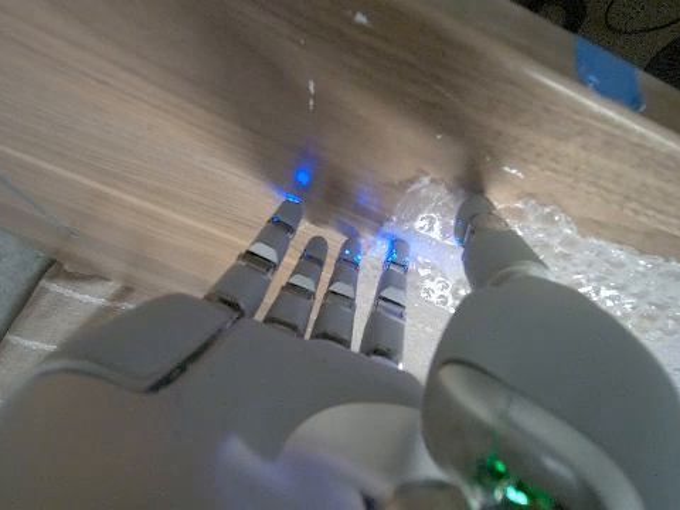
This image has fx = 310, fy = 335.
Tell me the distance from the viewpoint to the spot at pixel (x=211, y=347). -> It's about 2.6 in away.
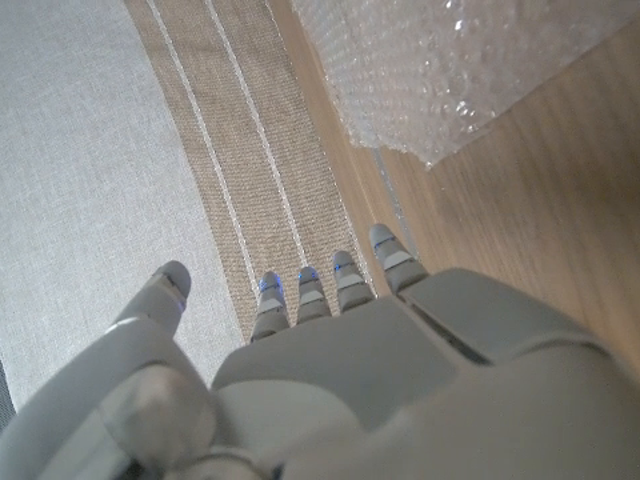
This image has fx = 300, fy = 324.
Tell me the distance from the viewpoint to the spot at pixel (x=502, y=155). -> It's about 6.1 in away.
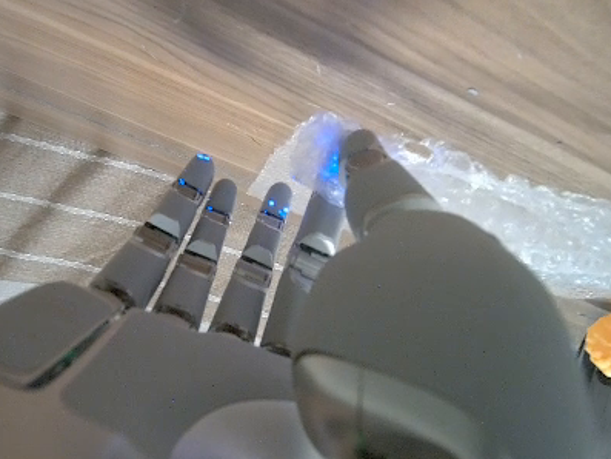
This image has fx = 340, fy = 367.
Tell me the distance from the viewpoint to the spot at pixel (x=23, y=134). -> It's about 24.3 in away.
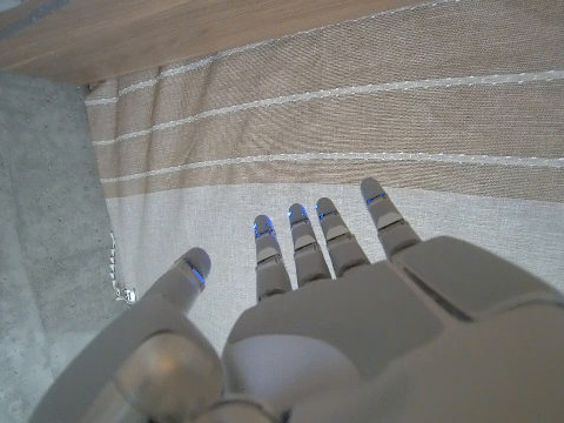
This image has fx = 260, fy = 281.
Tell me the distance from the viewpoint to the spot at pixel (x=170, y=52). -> It's about 22.6 in away.
